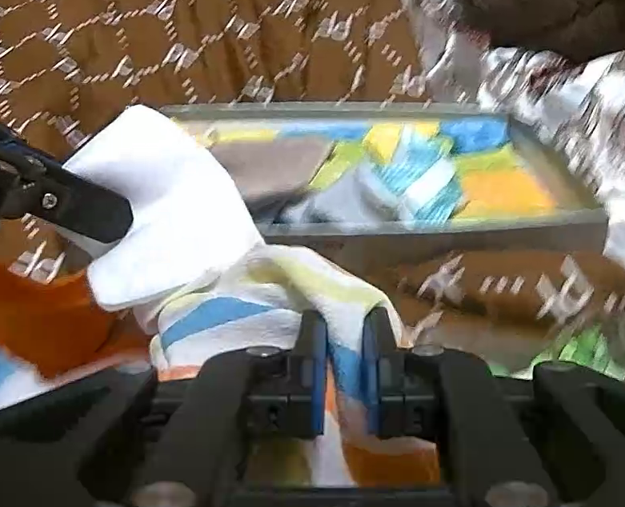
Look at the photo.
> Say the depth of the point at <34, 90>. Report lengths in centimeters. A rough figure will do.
around 47 cm
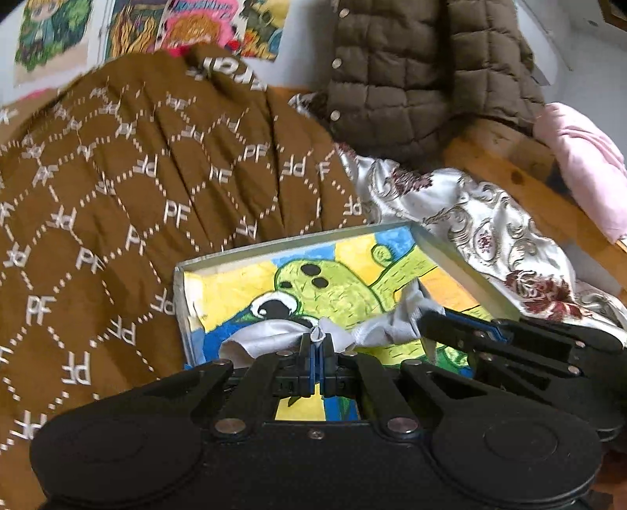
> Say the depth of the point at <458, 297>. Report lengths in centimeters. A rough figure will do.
around 36 cm
